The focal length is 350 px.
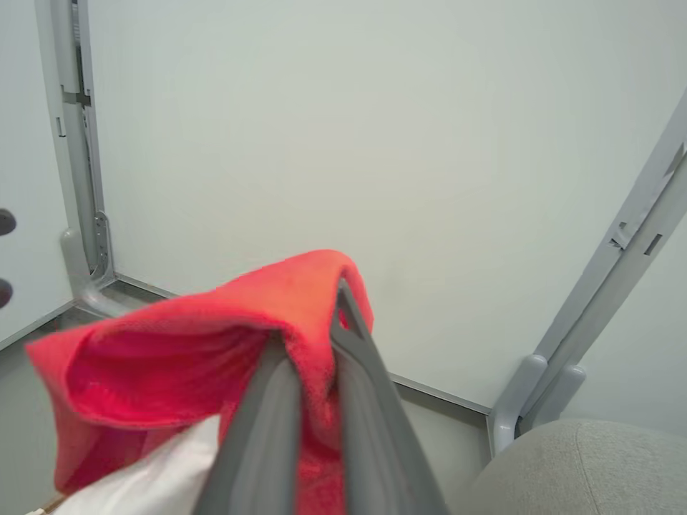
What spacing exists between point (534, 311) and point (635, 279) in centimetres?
15.0

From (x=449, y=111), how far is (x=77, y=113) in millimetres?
695

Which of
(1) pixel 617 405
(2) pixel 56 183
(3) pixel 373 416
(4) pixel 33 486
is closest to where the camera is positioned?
(3) pixel 373 416

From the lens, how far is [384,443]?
59 mm

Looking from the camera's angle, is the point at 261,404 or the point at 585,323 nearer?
the point at 261,404

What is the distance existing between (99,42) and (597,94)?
82.4 cm

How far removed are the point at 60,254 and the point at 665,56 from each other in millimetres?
1028

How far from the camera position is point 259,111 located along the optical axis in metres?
0.597

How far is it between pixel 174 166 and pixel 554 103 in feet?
2.148

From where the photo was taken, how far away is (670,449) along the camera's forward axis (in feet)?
1.242

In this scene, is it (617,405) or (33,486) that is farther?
(617,405)

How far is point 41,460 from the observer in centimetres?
50.5

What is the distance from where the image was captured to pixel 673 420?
662 millimetres

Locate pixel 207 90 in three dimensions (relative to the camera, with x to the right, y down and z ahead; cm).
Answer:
(-24.1, -29.8, 59.9)

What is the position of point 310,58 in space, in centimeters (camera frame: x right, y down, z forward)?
(-5.2, -31.4, 54.5)

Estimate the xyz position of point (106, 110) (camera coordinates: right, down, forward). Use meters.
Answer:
(-0.478, -0.299, 0.655)

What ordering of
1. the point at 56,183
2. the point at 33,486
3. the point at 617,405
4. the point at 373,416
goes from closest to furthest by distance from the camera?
the point at 373,416 → the point at 33,486 → the point at 56,183 → the point at 617,405

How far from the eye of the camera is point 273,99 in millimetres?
583

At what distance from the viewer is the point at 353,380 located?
0.238 feet

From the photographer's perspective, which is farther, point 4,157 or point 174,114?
point 174,114

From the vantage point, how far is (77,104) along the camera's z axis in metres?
0.631

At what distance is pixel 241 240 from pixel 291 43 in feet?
1.218

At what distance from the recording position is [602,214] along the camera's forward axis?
557 mm
